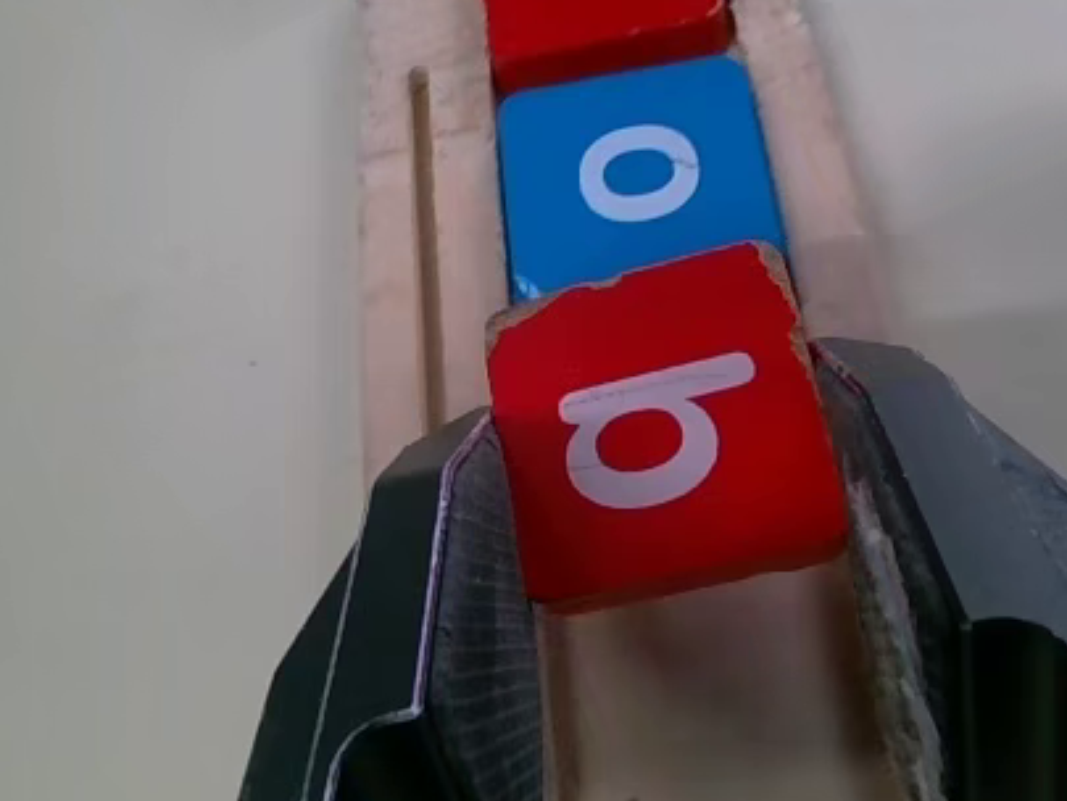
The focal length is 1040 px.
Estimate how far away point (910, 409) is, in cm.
8.0
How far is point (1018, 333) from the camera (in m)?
0.114
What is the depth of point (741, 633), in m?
0.103
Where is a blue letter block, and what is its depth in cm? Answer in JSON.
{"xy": [636, 169], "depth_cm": 11.9}
